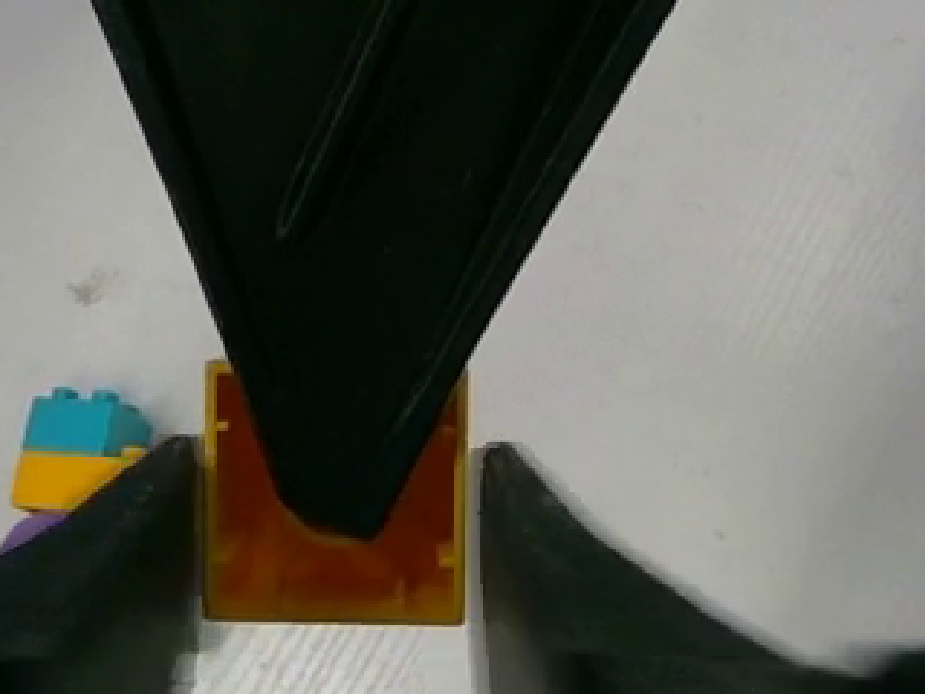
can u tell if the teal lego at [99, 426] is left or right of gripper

For the teal lego at [99, 426], it's left.

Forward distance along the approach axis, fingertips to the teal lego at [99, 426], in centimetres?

13.5 cm in the pointing direction.

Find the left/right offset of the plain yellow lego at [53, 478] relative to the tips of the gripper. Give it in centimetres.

10.2 cm to the left, more or less.

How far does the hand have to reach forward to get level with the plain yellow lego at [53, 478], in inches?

Approximately 4.7 in.

